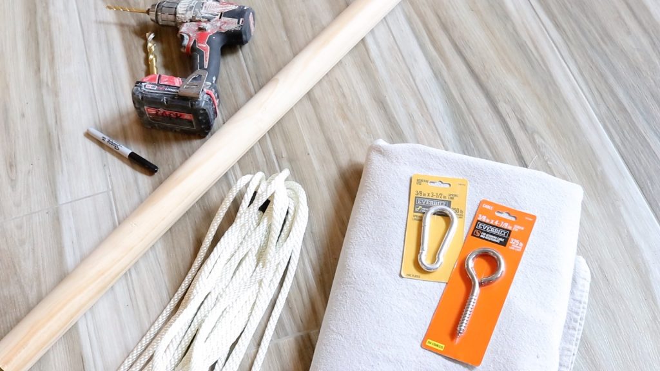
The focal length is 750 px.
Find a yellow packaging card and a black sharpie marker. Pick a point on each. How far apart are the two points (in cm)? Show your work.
Yellow packaging card: pixel (437, 226), depth ≈ 104.5 cm
Black sharpie marker: pixel (122, 150), depth ≈ 114.2 cm
Difference across the image ≈ 48.0 cm
Depth difference = 114.2 - 104.5 = 9.7 cm
Straight-line distance = √(difference across the image² + depth difference²) = √(48.0² + 9.7²) = 49.0 cm
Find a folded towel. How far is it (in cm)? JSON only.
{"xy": [410, 305], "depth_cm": 100.1}
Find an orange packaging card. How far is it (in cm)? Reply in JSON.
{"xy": [490, 295], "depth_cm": 99.8}
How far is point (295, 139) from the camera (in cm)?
118.2
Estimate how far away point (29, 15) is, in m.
1.26
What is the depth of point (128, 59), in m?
1.24
